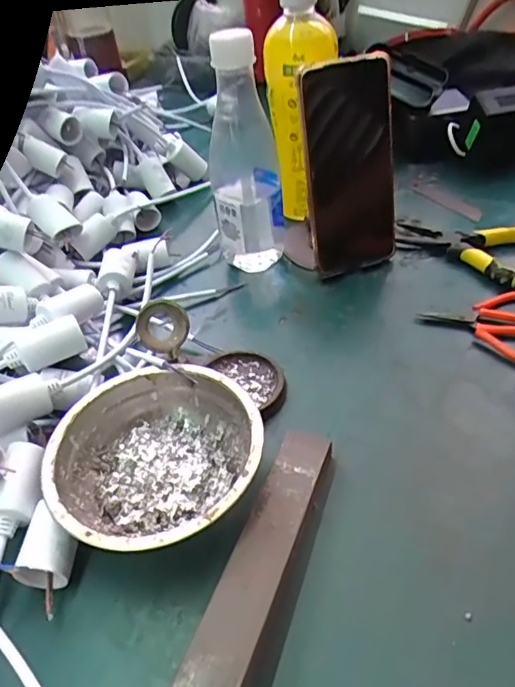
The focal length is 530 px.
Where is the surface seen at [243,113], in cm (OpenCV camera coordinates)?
(-1.1, -18.7, 43.0)

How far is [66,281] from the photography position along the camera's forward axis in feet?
1.50

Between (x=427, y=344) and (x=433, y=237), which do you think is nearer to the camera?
(x=427, y=344)

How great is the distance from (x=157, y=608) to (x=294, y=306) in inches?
10.11

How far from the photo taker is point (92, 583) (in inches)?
11.75

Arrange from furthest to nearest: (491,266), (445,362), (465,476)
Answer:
(491,266) → (445,362) → (465,476)

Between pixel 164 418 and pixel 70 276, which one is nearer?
pixel 164 418

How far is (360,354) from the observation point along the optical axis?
0.41 metres

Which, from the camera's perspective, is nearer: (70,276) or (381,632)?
(381,632)

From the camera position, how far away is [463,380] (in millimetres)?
374

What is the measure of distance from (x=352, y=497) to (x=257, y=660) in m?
0.10

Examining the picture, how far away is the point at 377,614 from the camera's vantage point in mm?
273

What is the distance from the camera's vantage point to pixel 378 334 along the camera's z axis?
0.41 meters

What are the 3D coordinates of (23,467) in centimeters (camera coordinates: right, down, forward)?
(-13.9, 7.3, 31.3)

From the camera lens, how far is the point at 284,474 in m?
0.32

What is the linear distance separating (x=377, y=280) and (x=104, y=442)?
266 millimetres

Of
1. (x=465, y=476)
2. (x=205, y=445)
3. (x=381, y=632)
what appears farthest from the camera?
(x=205, y=445)

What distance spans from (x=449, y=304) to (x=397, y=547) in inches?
8.31

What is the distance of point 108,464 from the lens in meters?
0.35

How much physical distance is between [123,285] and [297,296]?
0.15m

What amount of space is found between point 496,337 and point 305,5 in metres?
0.31

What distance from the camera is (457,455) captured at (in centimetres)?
32.9

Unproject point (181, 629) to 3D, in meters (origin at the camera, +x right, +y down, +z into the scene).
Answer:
(-0.040, 0.150, 0.277)
